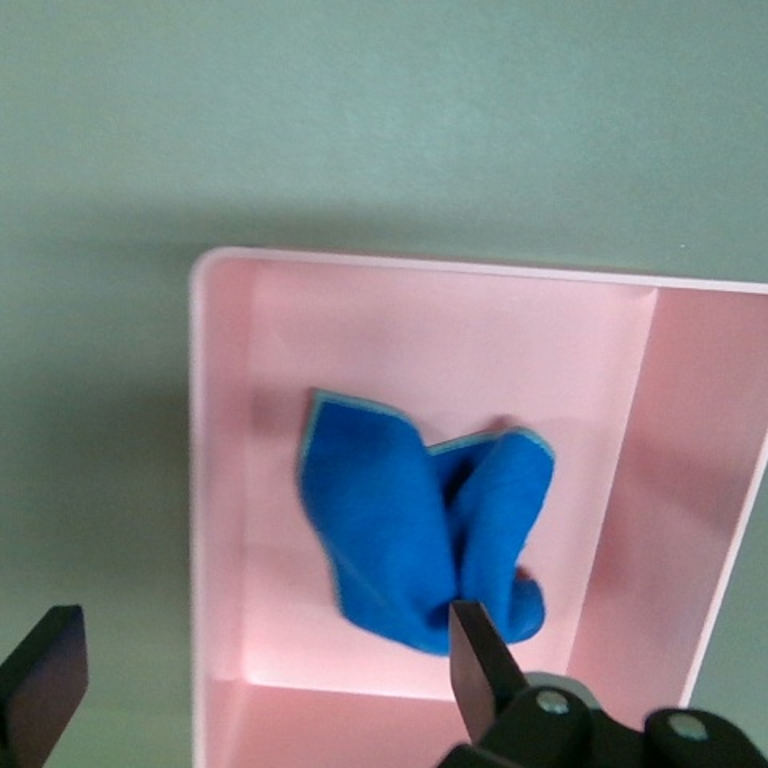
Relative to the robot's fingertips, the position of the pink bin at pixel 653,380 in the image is higher.
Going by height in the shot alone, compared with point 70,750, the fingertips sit higher.
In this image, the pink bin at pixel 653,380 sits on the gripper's right.
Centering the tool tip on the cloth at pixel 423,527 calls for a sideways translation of 3 inches right.
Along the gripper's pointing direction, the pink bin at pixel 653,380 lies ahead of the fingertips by 7 inches.
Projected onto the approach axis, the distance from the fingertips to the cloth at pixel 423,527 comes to 6 inches.
